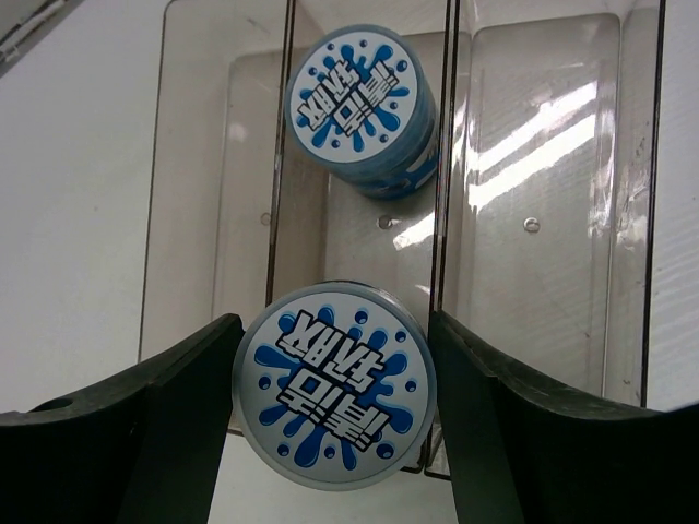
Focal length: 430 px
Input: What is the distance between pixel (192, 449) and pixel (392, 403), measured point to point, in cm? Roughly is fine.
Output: 5
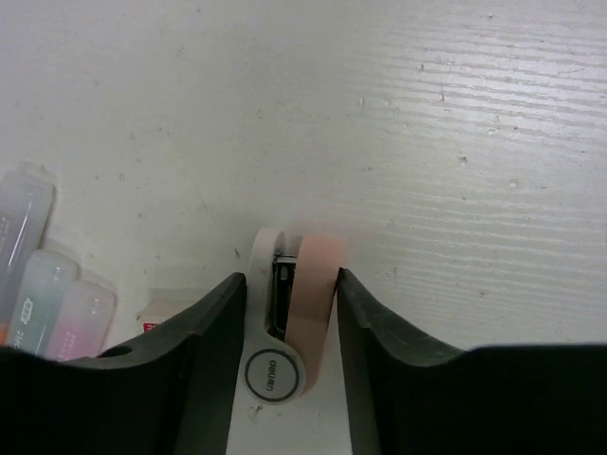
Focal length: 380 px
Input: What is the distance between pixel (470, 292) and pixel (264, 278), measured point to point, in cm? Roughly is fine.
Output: 8
